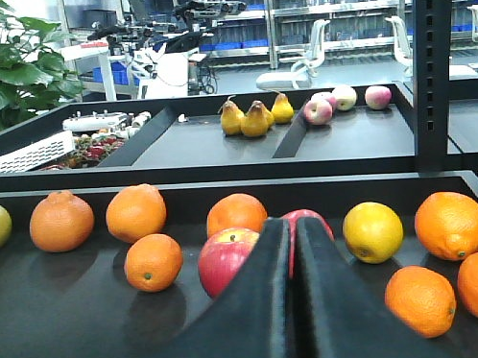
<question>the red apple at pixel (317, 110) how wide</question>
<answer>0.09 m</answer>
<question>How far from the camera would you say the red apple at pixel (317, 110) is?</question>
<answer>1.35 m</answer>
